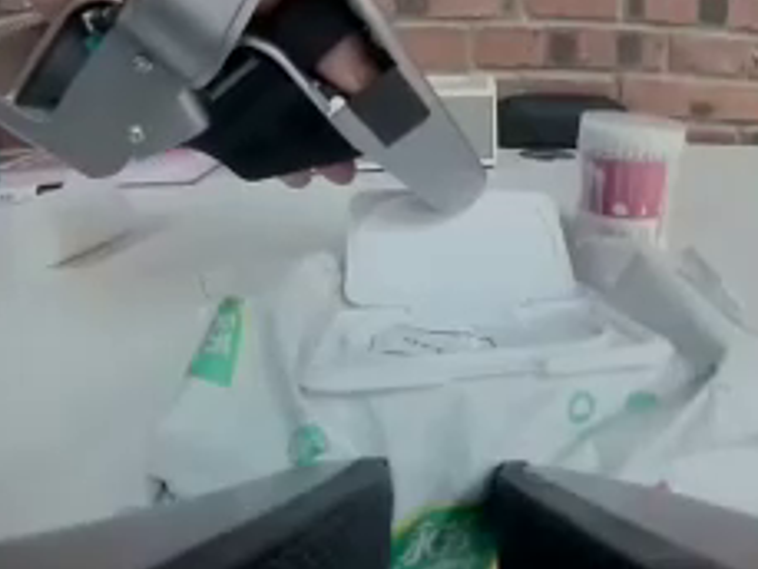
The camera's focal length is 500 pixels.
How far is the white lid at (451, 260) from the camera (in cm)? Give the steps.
Actual size ≈ 7.6 cm
Endpoints: (344, 264), (566, 256)
Apparent size = √((566 − 344)² + (264 − 256)²) = 222 px
Distance from the camera = focal length × actual size / apparent size = 500 × 7.6 / 222 = 17.1 cm
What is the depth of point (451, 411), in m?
0.12
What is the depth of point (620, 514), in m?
0.08
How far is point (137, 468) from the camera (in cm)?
13.3
